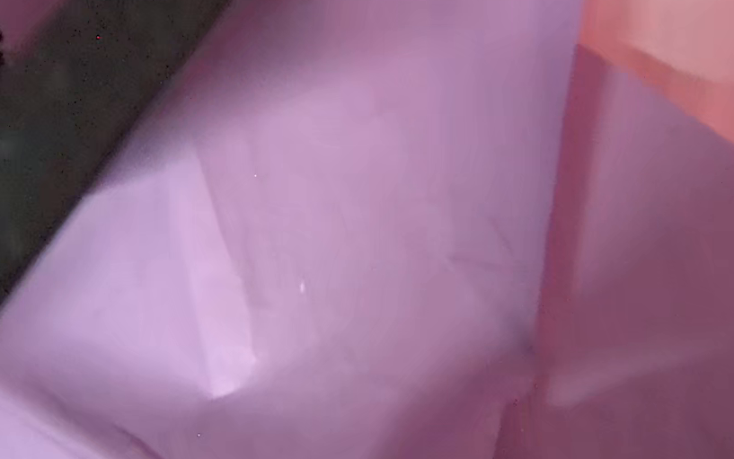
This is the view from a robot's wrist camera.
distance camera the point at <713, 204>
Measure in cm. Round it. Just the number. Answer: 9
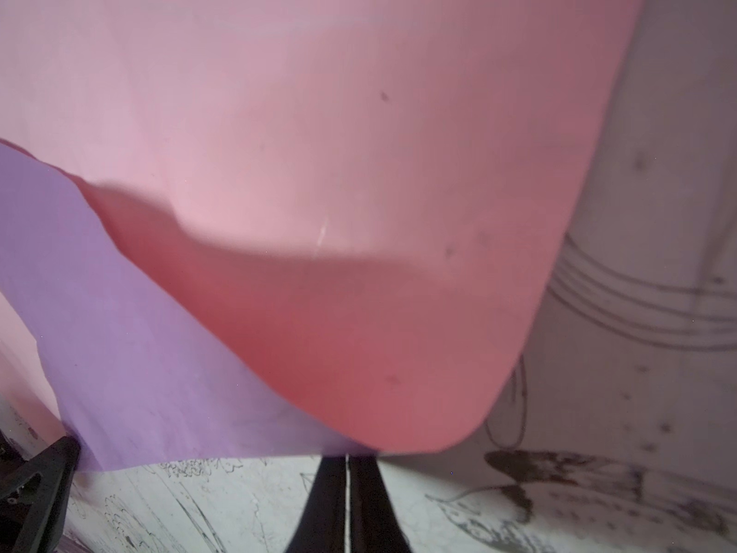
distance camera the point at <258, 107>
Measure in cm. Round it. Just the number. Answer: 6
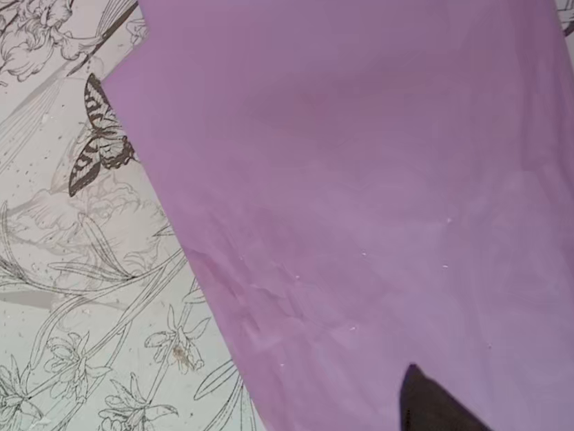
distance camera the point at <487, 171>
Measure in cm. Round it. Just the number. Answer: 25
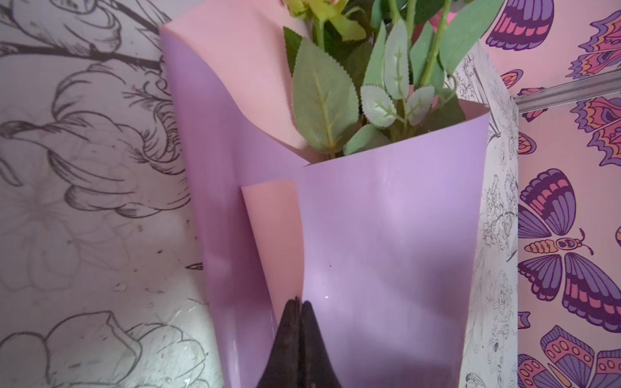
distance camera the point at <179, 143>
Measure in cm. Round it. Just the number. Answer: 11
